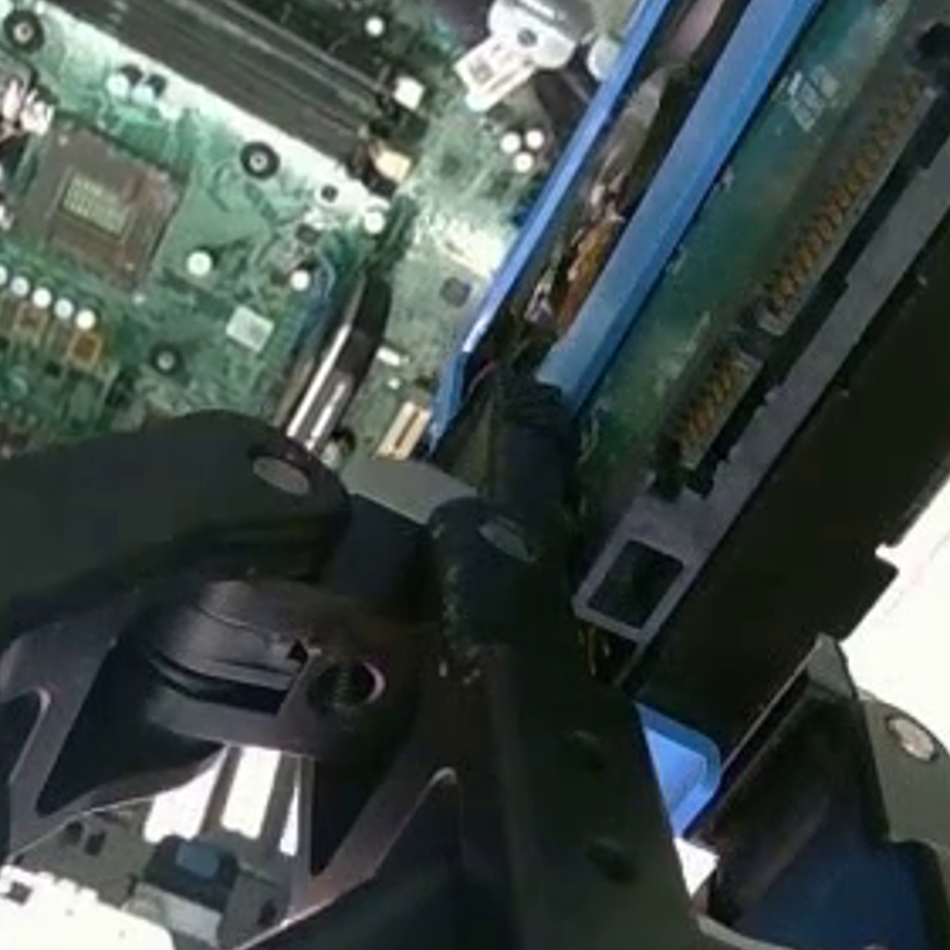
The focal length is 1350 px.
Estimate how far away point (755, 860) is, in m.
0.126
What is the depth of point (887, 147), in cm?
10.3
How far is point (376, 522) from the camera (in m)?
0.118
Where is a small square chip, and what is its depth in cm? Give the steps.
Location: (96, 204)
Edge pixels: (33, 174), (160, 237)
Apparent span = sqrt((160 - 33)^2 + (237 - 174)^2) = 142 px
True span ≈ 4.2 cm
Depth = focal length * true span / apparent span = 1350 * 4.2 / 142 = 39.9 cm
